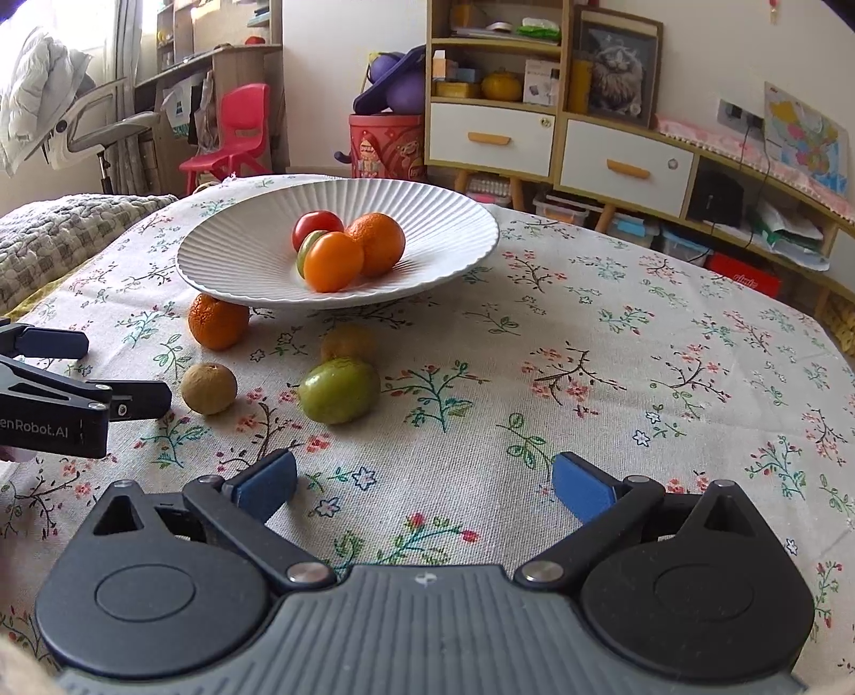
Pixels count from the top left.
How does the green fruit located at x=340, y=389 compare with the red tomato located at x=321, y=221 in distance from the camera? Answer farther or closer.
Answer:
Closer.
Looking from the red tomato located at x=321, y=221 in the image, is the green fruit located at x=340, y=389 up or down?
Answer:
Down.
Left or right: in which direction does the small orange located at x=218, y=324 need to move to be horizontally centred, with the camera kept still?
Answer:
Right.
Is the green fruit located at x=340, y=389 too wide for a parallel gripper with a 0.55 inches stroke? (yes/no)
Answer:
Yes.
